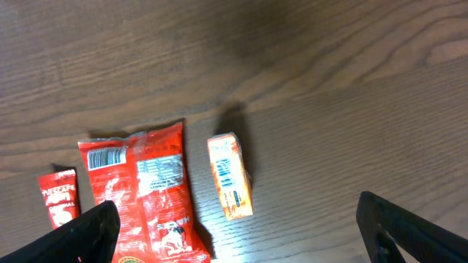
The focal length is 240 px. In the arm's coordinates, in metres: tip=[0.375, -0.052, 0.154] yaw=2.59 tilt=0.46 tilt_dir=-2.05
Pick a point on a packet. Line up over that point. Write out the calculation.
Packet: pixel (228, 170)
Where the gripper would land: (236, 174)
Gap right in the image ≈ -0.008 m
Gap up in the image ≈ 0.003 m
Image right, in the arm's axes = (cos(yaw), sin(yaw)) = (cos(2.59), sin(2.59)) = (-0.852, 0.524)
Image up, in the arm's axes = (-sin(yaw), cos(yaw)) = (-0.524, -0.852)
Move = gap right × image right + gap up × image up = -0.008 × (-0.852, 0.524) + 0.003 × (-0.524, -0.852) = (0.005, -0.007) m
Goal = tip + move = (0.375, -0.052) + (0.005, -0.007) = (0.380, -0.059) m
Distance to move = √(0.005² + (-0.007)²) = 0.009 m
Lined up before the move (within 0.02 m)? 0.009 < 0.02, so yes
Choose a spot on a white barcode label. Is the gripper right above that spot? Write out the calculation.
White barcode label: pixel (106, 157)
Where the gripper would land: (236, 174)
Gap right in the image ≈ -0.130 m
Gap up in the image ≈ 0.011 m
Image right, in the arm's axes = (cos(yaw), sin(yaw)) = (cos(2.59), sin(2.59)) = (-0.852, 0.524)
Image up, in the arm's axes = (-sin(yaw), cos(yaw)) = (-0.524, -0.852)
Move = gap right × image right + gap up × image up = -0.130 × (-0.852, 0.524) + 0.011 × (-0.524, -0.852) = (0.105, -0.077) m
Goal = tip + move = (0.375, -0.052) + (0.105, -0.077) = (0.480, -0.129) m
Distance to move = √(0.105² + (-0.077)²) = 0.130 m
Lined up (within 0.02 m)? 0.130 ≥ 0.02, so no
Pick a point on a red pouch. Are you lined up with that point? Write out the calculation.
Red pouch: pixel (57, 183)
Where the gripper would land: (236, 174)
Gap right in the image ≈ -0.199 m
Gap up in the image ≈ -0.020 m
Image right, in the arm's axes = (cos(yaw), sin(yaw)) = (cos(2.59), sin(2.59)) = (-0.852, 0.524)
Image up, in the arm's axes = (-sin(yaw), cos(yaw)) = (-0.524, -0.852)
Move = gap right × image right + gap up × image up = -0.199 × (-0.852, 0.524) + (-0.020) × (-0.524, -0.852) = (0.180, -0.087) m
Goal = tip + move = (0.375, -0.052) + (0.180, -0.087) = (0.555, -0.139) m
Distance to move = √(0.180² + (-0.087)²) = 0.200 m
Lined up (within 0.02 m)? 0.200 ≥ 0.02, so no
